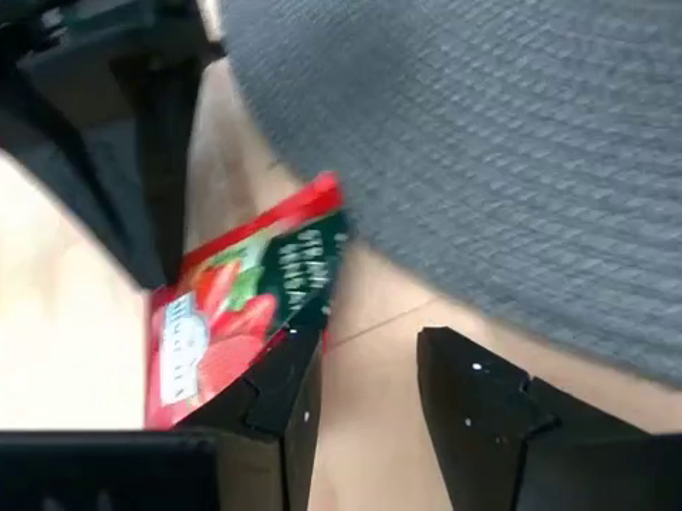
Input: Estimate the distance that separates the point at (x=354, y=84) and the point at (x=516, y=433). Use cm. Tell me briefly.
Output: Looks like 10.8 centimetres.
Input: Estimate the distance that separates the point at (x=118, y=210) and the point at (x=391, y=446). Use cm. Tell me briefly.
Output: Looks like 10.4 centimetres.
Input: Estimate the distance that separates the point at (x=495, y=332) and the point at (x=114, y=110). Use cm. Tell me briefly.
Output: Looks like 11.9 centimetres.
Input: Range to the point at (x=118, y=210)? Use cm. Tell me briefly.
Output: It's about 14.0 centimetres away.
